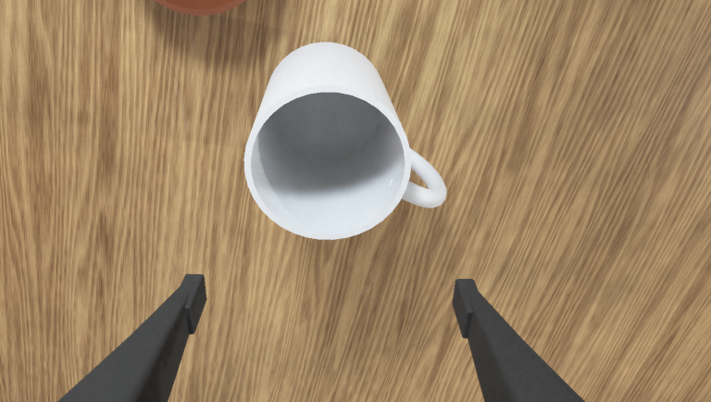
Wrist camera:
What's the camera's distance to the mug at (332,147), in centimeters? Estimated at 34.5 centimeters.
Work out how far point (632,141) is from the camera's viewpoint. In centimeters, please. The depth is 36.1 centimeters.
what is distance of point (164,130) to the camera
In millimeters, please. It's 337 millimeters away.
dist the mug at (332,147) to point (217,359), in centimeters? I get 20.9 centimeters.
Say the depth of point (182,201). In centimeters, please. That's 36.0 centimeters.
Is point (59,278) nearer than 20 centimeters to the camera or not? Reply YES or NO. NO.
